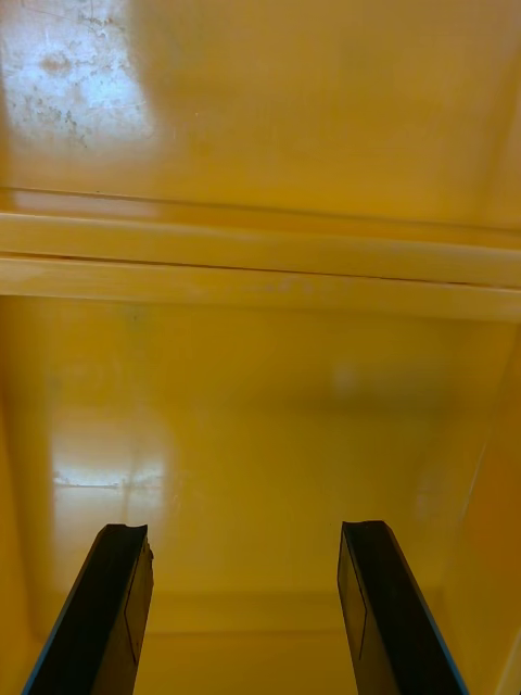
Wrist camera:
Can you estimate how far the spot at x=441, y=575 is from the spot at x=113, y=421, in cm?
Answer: Looks like 26.6 cm.
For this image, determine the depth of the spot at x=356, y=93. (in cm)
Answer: Depth: 20.3 cm.
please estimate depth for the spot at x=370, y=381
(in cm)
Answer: 25.6 cm.
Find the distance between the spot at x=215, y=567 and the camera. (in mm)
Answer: Close to 299 mm.
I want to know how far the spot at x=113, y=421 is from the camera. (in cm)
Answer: It's about 25.4 cm away.
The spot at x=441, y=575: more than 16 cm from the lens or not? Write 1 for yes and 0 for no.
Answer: 1
